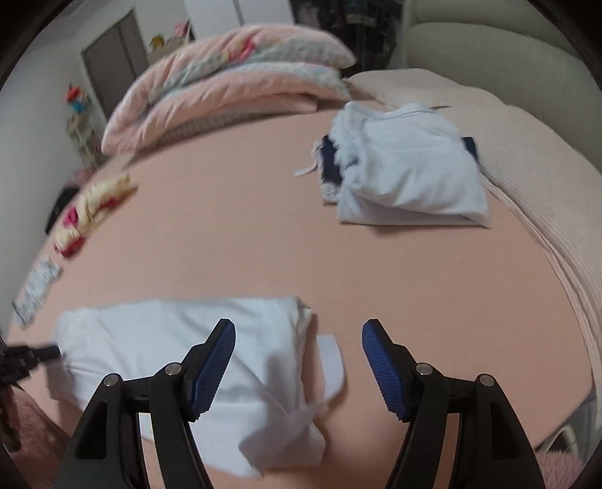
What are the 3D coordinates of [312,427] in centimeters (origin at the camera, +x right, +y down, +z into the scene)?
(0.9, 12.6, 13.9)

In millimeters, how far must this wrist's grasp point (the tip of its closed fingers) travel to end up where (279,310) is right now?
68

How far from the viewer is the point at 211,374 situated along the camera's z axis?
79 millimetres

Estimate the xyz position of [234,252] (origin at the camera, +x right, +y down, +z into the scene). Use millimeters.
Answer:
(-83, -8, 283)

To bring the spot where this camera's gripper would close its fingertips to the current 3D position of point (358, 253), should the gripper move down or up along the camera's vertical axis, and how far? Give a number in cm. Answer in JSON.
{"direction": "up", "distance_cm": 4.2}

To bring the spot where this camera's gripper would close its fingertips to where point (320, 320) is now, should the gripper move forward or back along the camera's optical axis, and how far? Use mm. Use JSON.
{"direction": "forward", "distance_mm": 79}

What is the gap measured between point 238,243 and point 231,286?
0.065 metres

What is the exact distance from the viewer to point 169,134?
693 mm

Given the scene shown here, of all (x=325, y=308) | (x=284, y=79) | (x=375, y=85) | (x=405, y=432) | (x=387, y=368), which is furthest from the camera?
(x=375, y=85)

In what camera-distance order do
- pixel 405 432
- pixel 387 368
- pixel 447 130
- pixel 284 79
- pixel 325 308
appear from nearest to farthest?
pixel 387 368, pixel 405 432, pixel 325 308, pixel 447 130, pixel 284 79

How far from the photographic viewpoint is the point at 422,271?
0.712 ft

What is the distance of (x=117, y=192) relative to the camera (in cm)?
45.8

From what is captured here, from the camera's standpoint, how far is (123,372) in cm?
17.7

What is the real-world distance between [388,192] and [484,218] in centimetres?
14.8

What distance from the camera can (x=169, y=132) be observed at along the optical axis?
2.256ft

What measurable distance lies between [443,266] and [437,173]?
0.112 meters

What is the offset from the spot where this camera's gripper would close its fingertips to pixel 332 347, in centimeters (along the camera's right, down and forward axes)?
(2.6, 4.0, 6.0)

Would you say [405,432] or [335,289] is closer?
[405,432]

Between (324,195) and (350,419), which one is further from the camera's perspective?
(324,195)

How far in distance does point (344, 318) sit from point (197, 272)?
0.613 ft

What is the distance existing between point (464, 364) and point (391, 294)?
0.331 feet

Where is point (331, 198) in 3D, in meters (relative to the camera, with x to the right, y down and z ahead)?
(0.042, -0.082, 0.304)

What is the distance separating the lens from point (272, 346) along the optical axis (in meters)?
0.174

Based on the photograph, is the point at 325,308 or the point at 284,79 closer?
the point at 325,308

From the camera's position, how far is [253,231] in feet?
0.985

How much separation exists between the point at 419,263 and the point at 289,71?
629mm

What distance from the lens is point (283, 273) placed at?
0.249 m
